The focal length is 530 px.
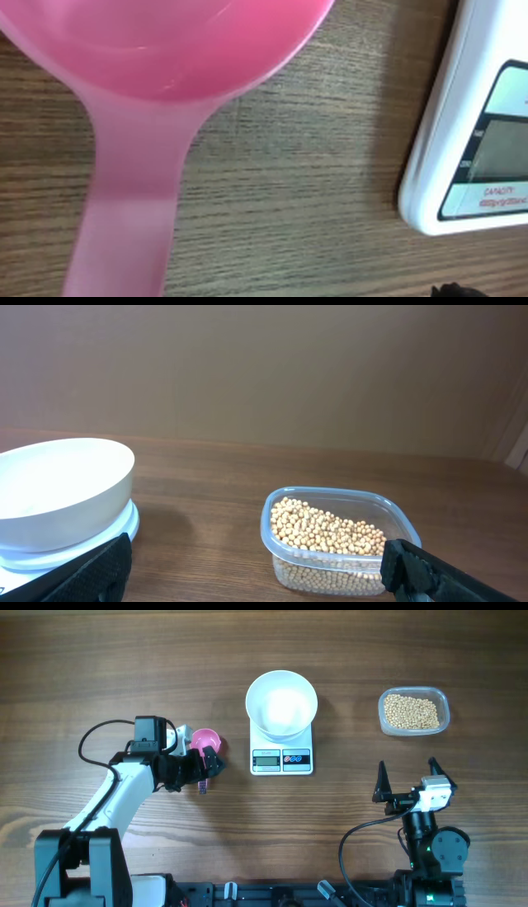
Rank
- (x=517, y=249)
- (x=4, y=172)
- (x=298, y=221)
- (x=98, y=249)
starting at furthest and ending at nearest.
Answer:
(x=517, y=249), (x=298, y=221), (x=4, y=172), (x=98, y=249)

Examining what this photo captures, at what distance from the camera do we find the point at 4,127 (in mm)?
103

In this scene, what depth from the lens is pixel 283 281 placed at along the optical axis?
16.8 cm

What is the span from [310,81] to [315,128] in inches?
0.58

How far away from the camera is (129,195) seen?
8.5 centimetres

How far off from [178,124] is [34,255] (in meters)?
0.055

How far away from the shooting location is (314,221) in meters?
0.168

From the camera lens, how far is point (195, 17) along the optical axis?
0.362ft

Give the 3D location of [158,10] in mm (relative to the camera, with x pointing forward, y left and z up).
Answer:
(109, 22, 29)

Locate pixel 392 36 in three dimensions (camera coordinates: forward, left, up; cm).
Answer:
(16.4, -3.8, 3.4)

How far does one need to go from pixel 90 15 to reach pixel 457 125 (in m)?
0.116

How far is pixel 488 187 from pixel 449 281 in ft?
0.188

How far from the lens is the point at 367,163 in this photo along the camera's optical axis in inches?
6.89

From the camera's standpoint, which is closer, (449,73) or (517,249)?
(449,73)

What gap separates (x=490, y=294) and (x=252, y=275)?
5.70 inches

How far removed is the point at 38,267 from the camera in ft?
0.382

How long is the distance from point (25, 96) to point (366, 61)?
0.099 meters

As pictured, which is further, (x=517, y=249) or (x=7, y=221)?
(x=517, y=249)

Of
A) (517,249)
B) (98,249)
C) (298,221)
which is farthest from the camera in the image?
(517,249)

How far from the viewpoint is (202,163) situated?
0.135m

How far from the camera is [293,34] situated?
98mm

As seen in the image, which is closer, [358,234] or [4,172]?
[4,172]

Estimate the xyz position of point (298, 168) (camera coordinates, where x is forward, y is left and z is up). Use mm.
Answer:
(157, -9, -6)
